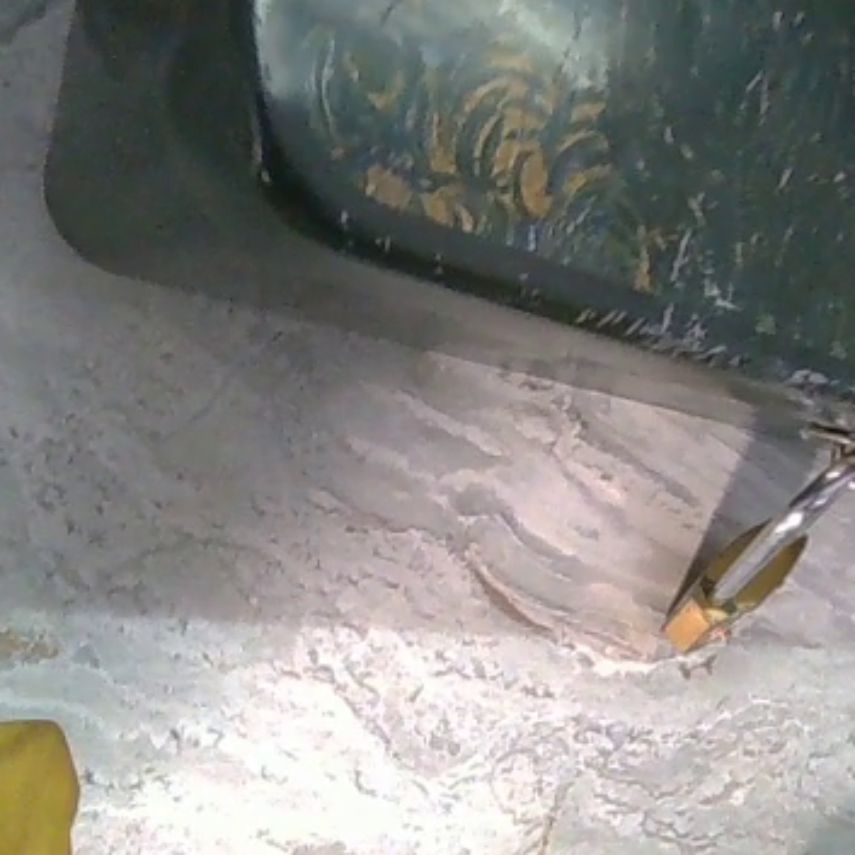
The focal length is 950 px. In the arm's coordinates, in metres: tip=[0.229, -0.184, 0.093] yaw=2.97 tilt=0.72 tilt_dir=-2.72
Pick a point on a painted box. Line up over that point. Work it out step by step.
Painted box: pixel (679, 119)
Going straight down, the gripper lands at: (228, 598)
Offset right in the image: about 0.014 m
Offset up in the image: about 0.062 m
Image right, in the arm's axes = (cos(yaw), sin(yaw)) = (cos(2.97), sin(2.97)) = (-0.985, 0.171)
Image up, in the arm's axes = (-sin(yaw), cos(yaw)) = (-0.171, -0.985)
Move = offset right * image right + offset up * image up = 0.014 * (-0.985, 0.171) + 0.062 * (-0.171, -0.985) = (-0.024, -0.059) m
New position = tip + move = (0.229, -0.184) + (-0.024, -0.059) = (0.205, -0.243) m
Length of the move = sqrt((-0.024)^2 + (-0.059)^2) = 0.064 m
Lined up before the move (within 0.02 m)? 0.064 >= 0.02, so no
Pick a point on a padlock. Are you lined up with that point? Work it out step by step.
Padlock: pixel (739, 582)
Going straight down, the gripper lands at: (228, 598)
Offset right in the image: about 0.087 m
Offset up in the image: about -0.003 m
Image right, in the arm's axes = (cos(yaw), sin(yaw)) = (cos(2.97), sin(2.97)) = (-0.985, 0.171)
Image up, in the arm's axes = (-sin(yaw), cos(yaw)) = (-0.171, -0.985)
Move = offset right * image right + offset up * image up = 0.087 * (-0.985, 0.171) + (-0.003) * (-0.171, -0.985) = (-0.085, 0.018) m
New position = tip + move = (0.229, -0.184) + (-0.085, 0.018) = (0.144, -0.166) m
Length of the move = sqrt((-0.085)^2 + 0.018^2) = 0.087 m
Lined up (within 0.02 m)? 0.087 >= 0.02, so no
